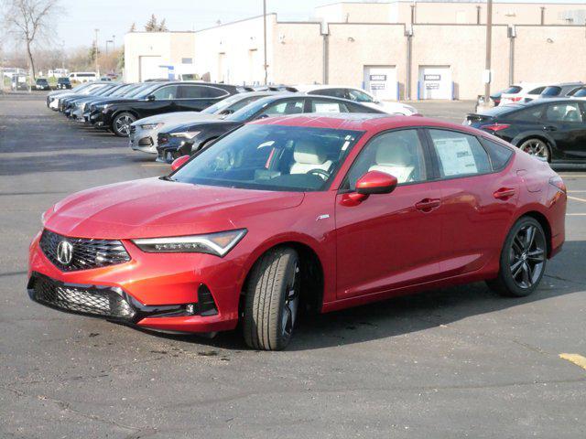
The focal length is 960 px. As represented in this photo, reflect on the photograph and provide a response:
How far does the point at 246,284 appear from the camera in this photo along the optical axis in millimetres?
6098

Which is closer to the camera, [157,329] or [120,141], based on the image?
[157,329]

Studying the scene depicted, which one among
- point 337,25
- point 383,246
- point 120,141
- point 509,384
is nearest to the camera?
point 509,384

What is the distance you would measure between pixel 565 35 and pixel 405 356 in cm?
6823

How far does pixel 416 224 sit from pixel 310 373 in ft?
5.67

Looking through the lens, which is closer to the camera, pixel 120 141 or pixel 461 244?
pixel 461 244

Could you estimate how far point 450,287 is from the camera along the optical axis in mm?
8531

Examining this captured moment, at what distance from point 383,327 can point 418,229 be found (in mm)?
777

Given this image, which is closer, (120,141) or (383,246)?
(383,246)

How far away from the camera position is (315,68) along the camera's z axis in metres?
67.0

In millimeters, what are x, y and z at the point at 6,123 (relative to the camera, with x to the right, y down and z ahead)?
(-10971, -3669, 36719)

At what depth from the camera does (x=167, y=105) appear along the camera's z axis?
2789 centimetres

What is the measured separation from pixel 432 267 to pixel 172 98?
21650 millimetres

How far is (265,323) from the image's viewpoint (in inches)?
240

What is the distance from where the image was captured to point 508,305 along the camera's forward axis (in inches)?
310

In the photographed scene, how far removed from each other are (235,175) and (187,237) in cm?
122

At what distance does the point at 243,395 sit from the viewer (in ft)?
17.6

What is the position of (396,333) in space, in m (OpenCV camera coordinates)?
(0.74, 0.82, 6.86)

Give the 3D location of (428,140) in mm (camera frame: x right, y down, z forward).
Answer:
(1058, -616, 7449)

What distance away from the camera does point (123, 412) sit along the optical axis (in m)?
5.07

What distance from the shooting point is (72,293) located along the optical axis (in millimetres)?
6020

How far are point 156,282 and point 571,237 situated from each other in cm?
683

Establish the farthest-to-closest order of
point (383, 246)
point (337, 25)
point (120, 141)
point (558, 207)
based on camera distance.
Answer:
point (337, 25) > point (120, 141) > point (558, 207) > point (383, 246)
